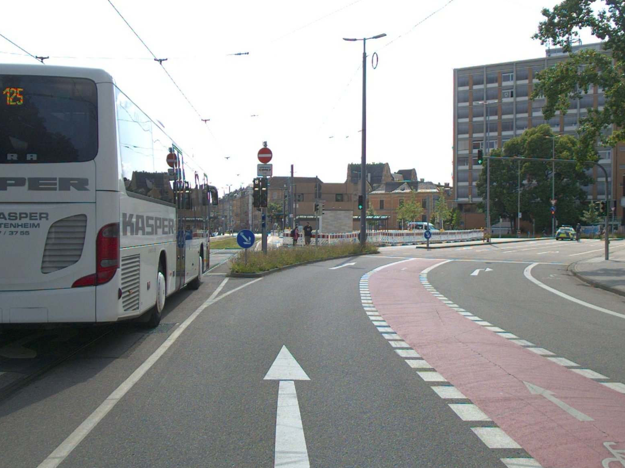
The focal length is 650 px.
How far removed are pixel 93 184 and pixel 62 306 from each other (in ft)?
4.23

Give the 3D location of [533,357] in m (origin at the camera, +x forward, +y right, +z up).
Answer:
(8.27, 2.79, -1.49)

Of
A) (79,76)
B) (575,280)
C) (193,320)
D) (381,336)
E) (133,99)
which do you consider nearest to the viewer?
(79,76)

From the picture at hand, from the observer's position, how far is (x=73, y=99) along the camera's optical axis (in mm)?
8408

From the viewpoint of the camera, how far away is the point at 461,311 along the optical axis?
518 inches

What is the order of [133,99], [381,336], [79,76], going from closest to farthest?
[79,76], [133,99], [381,336]

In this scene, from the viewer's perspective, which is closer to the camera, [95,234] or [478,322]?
[95,234]

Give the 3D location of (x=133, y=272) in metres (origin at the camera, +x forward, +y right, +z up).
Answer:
(7.88, -2.16, -0.45)

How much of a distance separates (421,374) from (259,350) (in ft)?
7.44

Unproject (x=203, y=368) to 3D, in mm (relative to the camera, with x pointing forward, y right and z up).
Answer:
(7208, -1202, -1418)

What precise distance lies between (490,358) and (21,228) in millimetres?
5618

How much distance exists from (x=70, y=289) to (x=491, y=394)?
14.6 ft

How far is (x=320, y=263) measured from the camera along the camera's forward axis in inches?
1120

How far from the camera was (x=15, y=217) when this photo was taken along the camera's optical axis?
6.86 meters

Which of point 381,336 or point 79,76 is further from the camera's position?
point 381,336

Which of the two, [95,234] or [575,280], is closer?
[95,234]

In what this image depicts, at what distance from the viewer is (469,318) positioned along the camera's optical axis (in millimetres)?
12049

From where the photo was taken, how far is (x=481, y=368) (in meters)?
7.42

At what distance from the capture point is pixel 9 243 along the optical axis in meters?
6.86

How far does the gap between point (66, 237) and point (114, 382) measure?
1.61 metres

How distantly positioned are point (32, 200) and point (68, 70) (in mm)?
1396

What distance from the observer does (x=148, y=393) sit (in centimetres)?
603

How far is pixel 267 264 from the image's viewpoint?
847 inches
